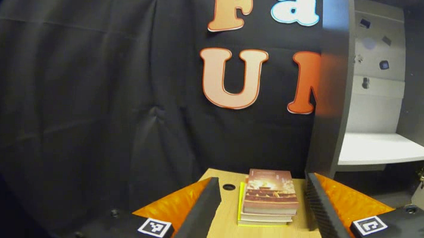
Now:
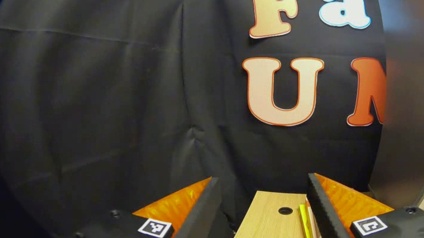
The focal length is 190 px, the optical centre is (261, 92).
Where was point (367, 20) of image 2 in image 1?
[316, 18]
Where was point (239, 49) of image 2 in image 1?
[199, 40]
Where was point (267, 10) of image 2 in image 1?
[225, 7]
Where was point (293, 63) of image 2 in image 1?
[242, 54]
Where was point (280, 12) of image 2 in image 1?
[237, 9]
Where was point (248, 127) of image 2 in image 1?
[203, 108]
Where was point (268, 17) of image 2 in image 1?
[225, 13]
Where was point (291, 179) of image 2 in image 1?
[237, 158]
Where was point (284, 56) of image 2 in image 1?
[235, 48]
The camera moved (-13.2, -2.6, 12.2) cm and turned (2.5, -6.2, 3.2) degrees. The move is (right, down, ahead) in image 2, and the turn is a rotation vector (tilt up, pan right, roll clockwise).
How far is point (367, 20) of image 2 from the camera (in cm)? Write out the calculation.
Same point in image 1: (316, 18)
Lens distortion: too large to triangulate
Estimated depth ≈ 67.7 cm
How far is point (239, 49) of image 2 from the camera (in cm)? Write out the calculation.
Same point in image 1: (199, 40)
Lens distortion: too large to triangulate
Estimated depth ≈ 79.9 cm
